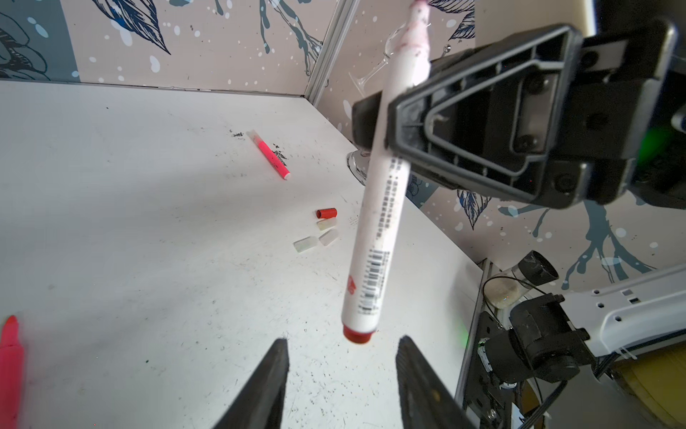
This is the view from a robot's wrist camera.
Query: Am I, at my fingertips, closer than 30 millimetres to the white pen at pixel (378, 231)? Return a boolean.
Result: false
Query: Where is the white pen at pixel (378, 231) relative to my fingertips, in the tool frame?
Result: right: 15 millimetres, up: 40 millimetres and forward: 16 millimetres
